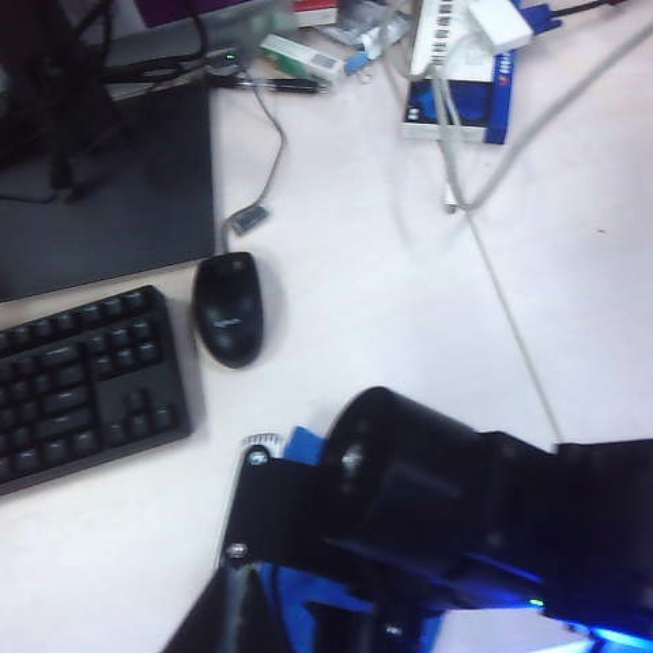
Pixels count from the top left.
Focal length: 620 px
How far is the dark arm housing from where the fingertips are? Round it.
It measures 0.13 m.

